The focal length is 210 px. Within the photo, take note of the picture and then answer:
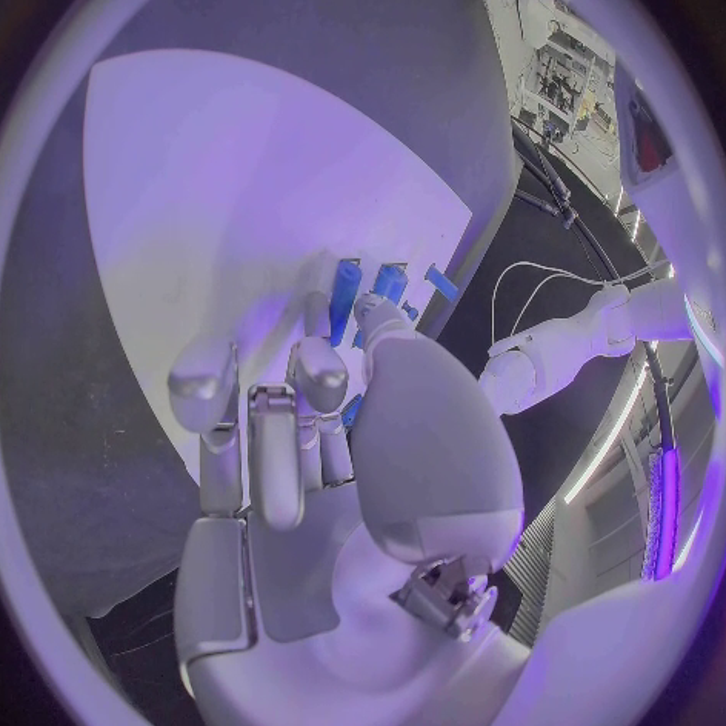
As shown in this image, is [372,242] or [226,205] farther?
[372,242]

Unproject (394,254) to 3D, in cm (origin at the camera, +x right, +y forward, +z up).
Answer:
(2.8, 17.5, 7.7)

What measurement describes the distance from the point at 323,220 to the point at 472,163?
8.82 inches

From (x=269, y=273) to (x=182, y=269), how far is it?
0.144 ft

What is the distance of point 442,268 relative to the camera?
0.299 metres

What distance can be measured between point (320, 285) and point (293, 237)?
38mm

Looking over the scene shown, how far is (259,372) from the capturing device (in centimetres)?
13.4

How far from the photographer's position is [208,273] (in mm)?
71

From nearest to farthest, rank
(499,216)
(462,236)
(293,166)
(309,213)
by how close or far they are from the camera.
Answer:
(293,166) → (309,213) → (462,236) → (499,216)

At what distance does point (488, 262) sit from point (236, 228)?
2.546 feet

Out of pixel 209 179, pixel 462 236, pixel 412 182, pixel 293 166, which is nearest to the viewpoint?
pixel 209 179

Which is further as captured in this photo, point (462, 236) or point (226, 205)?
point (462, 236)

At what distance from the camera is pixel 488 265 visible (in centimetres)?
62.5

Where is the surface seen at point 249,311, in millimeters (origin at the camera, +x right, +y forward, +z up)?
(-60, 100, 22)

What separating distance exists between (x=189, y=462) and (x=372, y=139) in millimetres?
218

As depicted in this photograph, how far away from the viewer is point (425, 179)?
14.5 cm

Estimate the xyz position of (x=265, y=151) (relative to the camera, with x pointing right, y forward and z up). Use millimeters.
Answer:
(-37, 59, 66)

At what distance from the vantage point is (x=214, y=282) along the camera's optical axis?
0.076 metres

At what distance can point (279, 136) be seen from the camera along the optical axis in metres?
0.059

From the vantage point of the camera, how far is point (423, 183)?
14.7 centimetres

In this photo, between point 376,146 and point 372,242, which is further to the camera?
point 372,242

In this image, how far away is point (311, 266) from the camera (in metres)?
0.115

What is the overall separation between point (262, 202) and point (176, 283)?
0.149 feet
